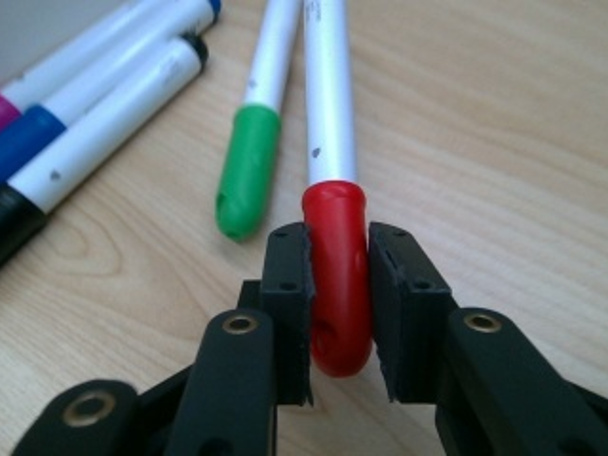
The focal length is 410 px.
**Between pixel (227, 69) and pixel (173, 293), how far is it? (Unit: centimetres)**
9.8 centimeters.

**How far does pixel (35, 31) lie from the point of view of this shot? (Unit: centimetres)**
14.5 centimeters.

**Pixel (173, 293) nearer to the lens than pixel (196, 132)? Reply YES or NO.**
YES.

